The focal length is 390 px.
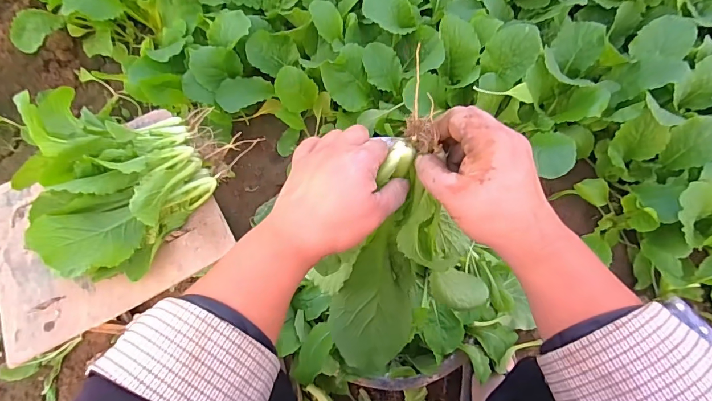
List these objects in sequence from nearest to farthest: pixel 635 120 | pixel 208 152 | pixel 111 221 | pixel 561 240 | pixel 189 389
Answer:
pixel 189 389 < pixel 561 240 < pixel 111 221 < pixel 208 152 < pixel 635 120

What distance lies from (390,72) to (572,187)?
16.57 inches

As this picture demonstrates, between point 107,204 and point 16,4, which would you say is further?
point 16,4

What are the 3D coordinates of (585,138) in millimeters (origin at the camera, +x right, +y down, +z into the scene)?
(457, -123, 784)

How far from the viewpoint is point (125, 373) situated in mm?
217

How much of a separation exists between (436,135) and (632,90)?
63.6 cm

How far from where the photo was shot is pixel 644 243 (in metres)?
0.688

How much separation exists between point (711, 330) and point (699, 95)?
43.7 cm

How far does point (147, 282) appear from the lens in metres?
0.539

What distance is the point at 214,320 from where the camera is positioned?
23.7 cm

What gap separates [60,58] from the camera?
35.74 inches

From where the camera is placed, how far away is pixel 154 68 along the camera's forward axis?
29.15 inches

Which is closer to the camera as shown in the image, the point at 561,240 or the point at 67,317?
the point at 561,240

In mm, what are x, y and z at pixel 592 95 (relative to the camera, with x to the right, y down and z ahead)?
(423, -187, 702)

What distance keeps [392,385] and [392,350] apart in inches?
7.11

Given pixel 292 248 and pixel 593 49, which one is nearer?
pixel 292 248

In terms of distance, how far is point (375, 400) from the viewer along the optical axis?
2.161 ft

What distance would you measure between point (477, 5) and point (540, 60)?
0.237m

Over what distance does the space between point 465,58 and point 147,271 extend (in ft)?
2.141

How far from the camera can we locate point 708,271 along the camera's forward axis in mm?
675

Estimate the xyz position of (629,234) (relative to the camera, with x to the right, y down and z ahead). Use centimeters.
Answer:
(52.9, 6.6, 76.0)

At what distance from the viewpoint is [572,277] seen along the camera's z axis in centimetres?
25.4

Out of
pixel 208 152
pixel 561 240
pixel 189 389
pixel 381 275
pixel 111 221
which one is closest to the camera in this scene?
pixel 189 389
